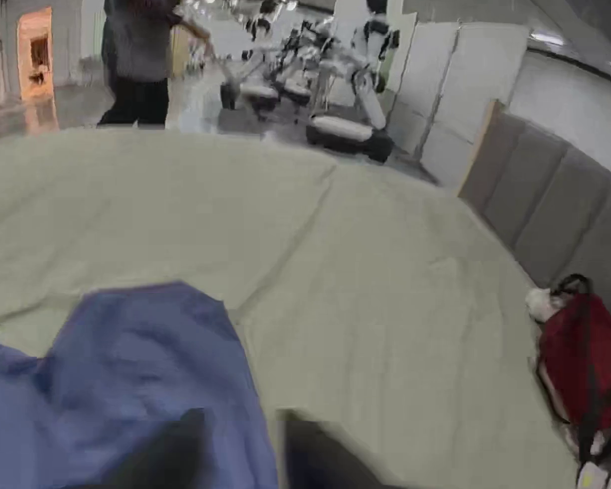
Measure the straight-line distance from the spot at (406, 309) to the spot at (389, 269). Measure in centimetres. I get 7.8 cm.
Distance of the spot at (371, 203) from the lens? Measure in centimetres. Approximately 60.1 cm.
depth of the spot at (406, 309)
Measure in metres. 0.349 m from the camera.
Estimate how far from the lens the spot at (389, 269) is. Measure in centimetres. Somewhere near 41.2 cm.
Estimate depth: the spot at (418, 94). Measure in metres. Looks like 3.033 m.
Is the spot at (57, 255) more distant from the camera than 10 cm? yes
